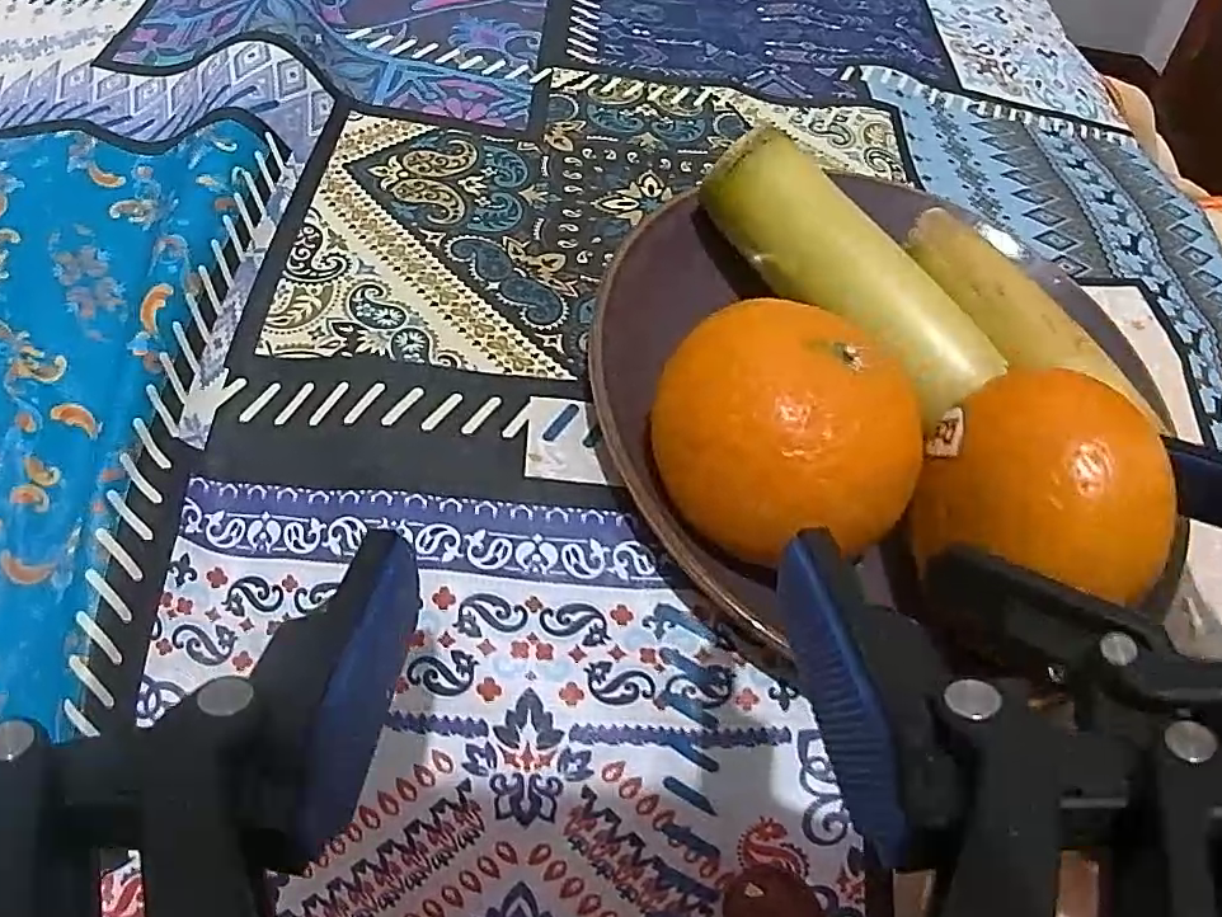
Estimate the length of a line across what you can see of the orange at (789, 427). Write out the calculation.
Real span ~ 5.9 cm
Opposite edges: (650, 446), (919, 411)
Apparent span = sqrt((919 - 650)**2 + (446 - 411)**2) = 271 px
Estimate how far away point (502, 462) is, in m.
0.19
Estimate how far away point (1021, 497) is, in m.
0.15
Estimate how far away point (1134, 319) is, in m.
0.26
